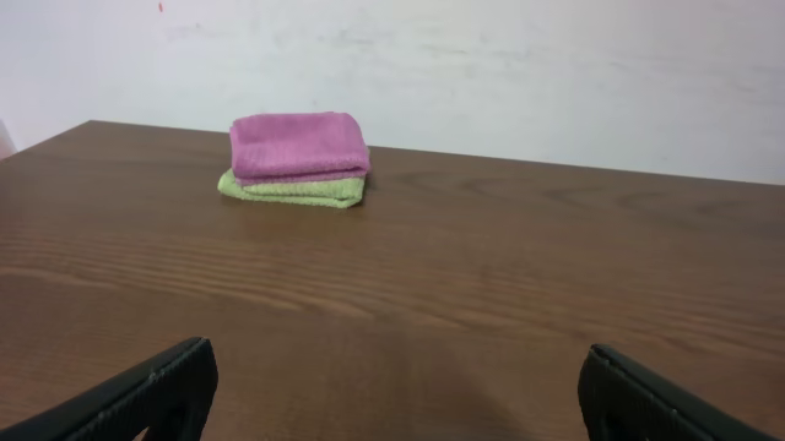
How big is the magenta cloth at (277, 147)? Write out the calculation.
Physical size ~ 15.1 cm
Endpoints: (232, 151), (363, 142)
Size in the image = sqrt((363 - 232)**2 + (151 - 142)**2) = 131 px
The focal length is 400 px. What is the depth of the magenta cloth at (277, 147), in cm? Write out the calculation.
Distance = focal length * physical size / size in the image = 400 * 15.1 / 131 = 46.1 cm
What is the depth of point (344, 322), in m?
0.32
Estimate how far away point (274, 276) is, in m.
0.36
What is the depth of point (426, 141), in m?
0.65
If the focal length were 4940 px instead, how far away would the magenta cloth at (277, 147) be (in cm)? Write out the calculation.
Distance = focal length * physical size / size in the image = 4940 * 15.1 / 131 = 569.4 cm
